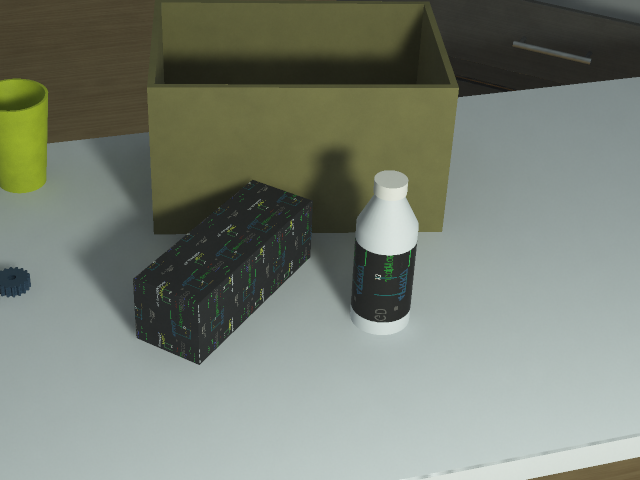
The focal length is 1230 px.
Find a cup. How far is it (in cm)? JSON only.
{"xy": [23, 135], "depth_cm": 127.4}
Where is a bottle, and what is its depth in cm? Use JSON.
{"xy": [384, 258], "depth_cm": 109.8}
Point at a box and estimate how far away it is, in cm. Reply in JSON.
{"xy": [222, 271], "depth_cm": 110.4}
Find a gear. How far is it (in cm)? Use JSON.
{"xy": [14, 282], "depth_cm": 117.4}
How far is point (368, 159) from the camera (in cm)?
123.4
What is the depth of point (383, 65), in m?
1.390
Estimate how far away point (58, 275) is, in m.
1.204
